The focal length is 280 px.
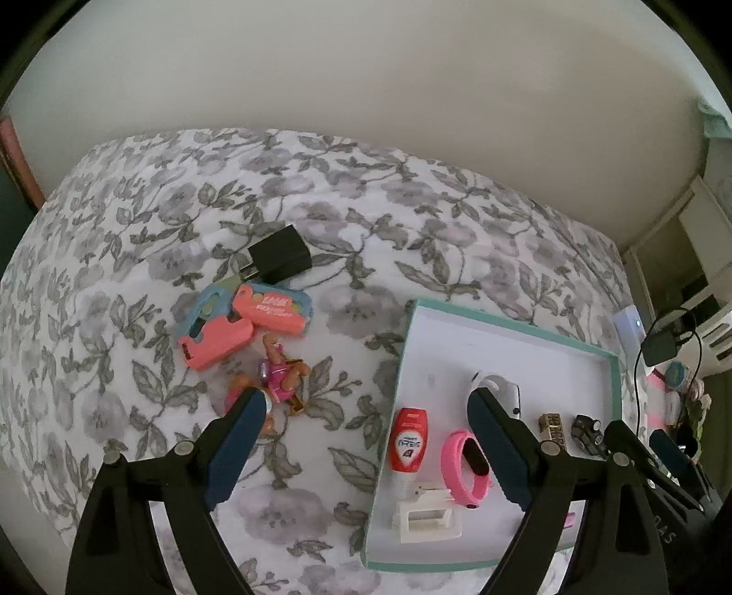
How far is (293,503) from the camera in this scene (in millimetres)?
187

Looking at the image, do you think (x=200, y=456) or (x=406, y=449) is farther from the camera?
(x=406, y=449)

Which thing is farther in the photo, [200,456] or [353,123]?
[353,123]

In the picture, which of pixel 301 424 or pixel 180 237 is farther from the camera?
pixel 180 237

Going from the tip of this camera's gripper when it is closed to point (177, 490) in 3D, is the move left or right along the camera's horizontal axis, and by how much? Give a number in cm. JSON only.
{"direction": "left", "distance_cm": 4.9}

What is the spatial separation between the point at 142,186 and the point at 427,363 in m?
0.483

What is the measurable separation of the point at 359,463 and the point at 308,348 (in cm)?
11.0

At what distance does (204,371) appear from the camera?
22.2 centimetres

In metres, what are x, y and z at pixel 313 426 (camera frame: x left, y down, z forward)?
(0.042, 0.093, 0.218)

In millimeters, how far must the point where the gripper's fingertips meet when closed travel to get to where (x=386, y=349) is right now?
126

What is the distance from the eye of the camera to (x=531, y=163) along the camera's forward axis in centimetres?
37.8

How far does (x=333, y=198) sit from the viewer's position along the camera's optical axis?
324 mm

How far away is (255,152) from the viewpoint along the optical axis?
13.91 inches

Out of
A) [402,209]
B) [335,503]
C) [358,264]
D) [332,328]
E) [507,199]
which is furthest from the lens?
[507,199]

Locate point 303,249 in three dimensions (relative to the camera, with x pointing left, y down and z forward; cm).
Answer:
(5.7, -6.1, 25.4)

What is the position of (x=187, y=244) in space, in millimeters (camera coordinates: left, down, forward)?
(195, -77, 259)

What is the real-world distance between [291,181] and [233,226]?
0.350ft

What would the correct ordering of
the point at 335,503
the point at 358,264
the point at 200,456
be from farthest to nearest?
the point at 358,264 > the point at 335,503 > the point at 200,456

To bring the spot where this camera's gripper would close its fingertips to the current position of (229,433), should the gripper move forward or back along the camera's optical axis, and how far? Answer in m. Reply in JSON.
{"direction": "back", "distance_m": 0.053}

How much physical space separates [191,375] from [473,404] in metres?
0.233

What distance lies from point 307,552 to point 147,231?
0.401m

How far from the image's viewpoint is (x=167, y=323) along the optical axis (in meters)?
0.233

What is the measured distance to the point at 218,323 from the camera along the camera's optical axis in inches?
8.76

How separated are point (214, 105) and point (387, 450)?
1.971ft

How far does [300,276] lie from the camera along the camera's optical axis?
0.274 m

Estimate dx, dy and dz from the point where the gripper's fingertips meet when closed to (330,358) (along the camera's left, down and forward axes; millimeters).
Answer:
(30, 4, 115)

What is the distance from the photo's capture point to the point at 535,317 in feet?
0.962
